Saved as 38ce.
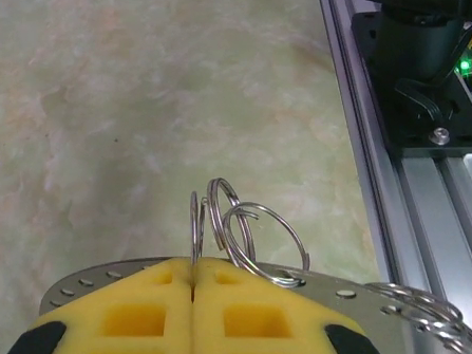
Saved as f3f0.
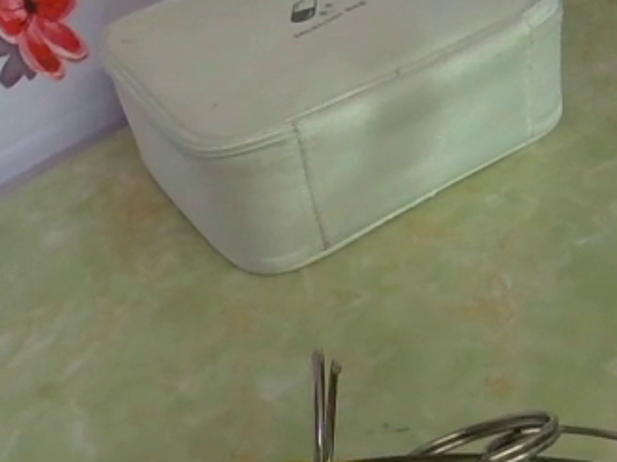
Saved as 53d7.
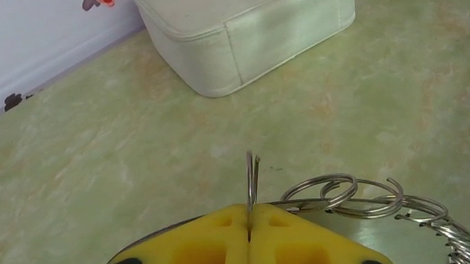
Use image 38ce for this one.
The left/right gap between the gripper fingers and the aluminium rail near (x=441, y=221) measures 0.162 m to the right.
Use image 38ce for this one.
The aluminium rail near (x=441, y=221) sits 0.268 m from the camera.
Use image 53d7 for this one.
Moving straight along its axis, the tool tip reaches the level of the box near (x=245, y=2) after 0.323 m.
